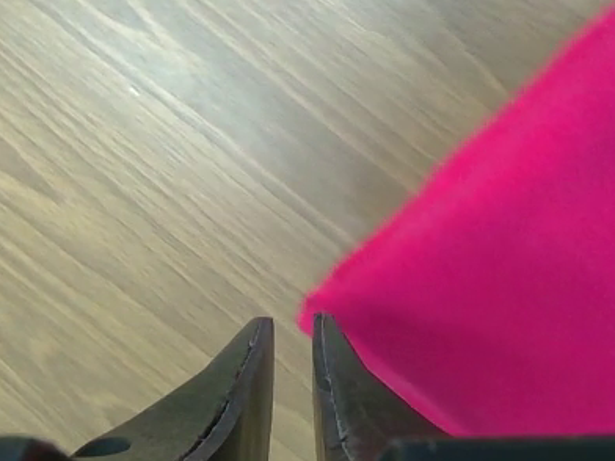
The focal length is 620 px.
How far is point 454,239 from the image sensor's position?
177 mm

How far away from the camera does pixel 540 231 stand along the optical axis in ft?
0.541

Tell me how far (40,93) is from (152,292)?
0.080 m

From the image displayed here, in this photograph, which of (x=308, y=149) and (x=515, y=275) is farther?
(x=308, y=149)

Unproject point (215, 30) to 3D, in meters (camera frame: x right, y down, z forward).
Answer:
(-0.028, -0.060, 0.189)

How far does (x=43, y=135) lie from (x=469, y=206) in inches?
5.89

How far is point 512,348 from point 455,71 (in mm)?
80

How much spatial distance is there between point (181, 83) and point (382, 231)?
7.9 centimetres

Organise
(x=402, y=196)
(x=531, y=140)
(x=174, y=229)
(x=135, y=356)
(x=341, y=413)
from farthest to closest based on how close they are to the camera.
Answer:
1. (x=135, y=356)
2. (x=174, y=229)
3. (x=402, y=196)
4. (x=531, y=140)
5. (x=341, y=413)

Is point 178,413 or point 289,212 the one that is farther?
point 289,212

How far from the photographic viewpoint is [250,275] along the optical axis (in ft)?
0.694

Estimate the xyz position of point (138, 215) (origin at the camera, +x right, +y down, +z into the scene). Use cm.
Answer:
(-5.9, -0.5, 21.8)

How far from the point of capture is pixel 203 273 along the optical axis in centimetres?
21.7

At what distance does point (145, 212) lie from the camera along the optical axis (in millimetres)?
217

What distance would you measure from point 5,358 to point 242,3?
0.182 m

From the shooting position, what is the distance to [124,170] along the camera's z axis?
0.704 feet

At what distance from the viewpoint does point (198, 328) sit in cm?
22.6

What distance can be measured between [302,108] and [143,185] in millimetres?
64

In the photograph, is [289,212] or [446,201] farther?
[289,212]

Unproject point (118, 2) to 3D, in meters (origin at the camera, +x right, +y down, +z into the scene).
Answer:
(-0.059, -0.071, 0.196)

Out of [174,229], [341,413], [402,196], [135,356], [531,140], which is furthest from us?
[135,356]

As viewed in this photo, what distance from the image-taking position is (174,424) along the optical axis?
82 mm

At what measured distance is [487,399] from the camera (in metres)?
0.185
